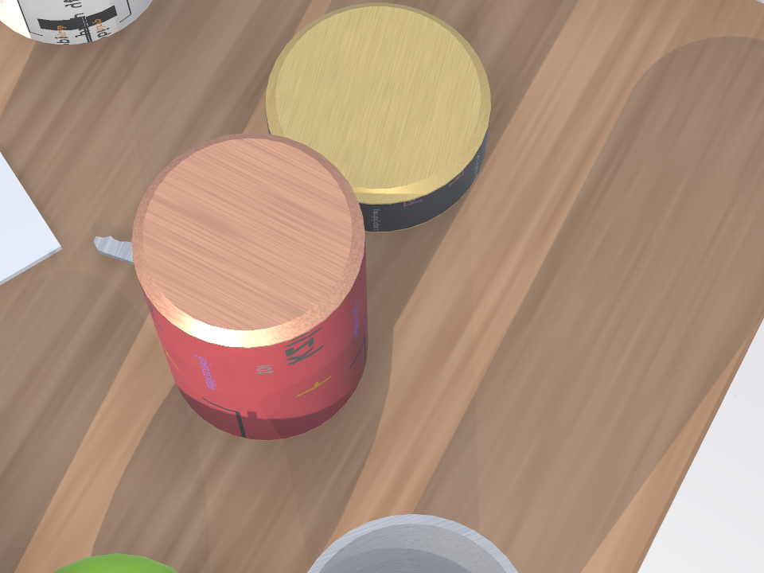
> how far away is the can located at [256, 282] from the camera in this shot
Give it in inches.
roughly 21 in
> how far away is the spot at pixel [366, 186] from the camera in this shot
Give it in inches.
roughly 25 in
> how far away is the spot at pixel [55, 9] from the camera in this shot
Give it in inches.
roughly 26 in
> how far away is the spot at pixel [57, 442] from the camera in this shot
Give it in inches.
roughly 25 in
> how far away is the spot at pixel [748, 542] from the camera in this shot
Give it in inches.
roughly 60 in
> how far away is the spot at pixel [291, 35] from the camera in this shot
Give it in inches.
roughly 27 in
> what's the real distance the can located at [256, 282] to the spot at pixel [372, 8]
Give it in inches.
roughly 6 in
